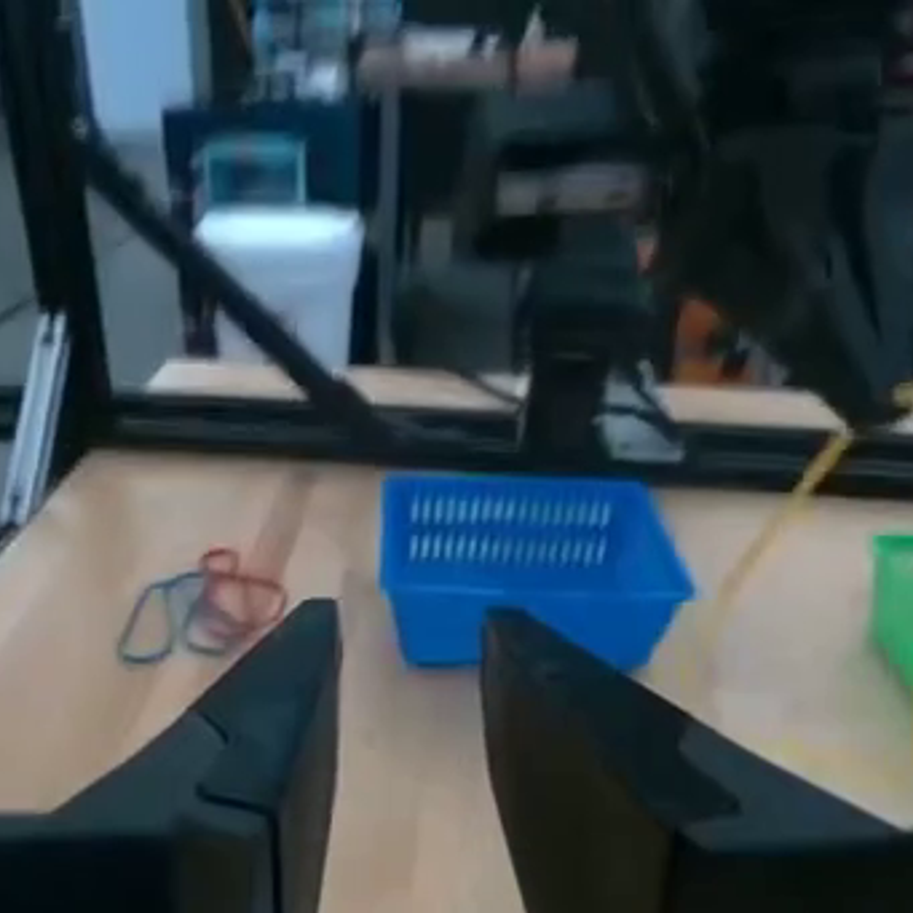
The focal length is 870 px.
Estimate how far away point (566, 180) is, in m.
0.24
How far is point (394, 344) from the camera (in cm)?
278.2
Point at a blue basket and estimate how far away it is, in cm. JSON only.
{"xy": [550, 547], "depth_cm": 52.3}
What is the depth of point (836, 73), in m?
0.23
